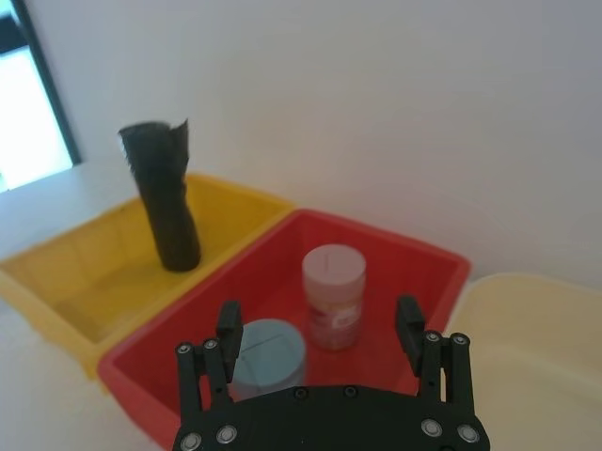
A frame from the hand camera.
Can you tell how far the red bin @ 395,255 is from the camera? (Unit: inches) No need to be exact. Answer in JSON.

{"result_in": 14}

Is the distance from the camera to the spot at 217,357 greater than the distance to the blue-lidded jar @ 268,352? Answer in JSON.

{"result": false}

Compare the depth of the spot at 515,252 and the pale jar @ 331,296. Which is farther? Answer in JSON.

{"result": "spot at 515,252"}

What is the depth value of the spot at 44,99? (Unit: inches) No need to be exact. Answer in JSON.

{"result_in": 29}

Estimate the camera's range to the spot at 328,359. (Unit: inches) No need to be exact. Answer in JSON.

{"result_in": 12}

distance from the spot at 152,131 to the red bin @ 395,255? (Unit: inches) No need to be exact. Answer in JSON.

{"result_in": 10}

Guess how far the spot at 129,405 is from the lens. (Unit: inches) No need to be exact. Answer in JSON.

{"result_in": 8}

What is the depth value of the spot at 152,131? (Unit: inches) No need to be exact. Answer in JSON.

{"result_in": 13}

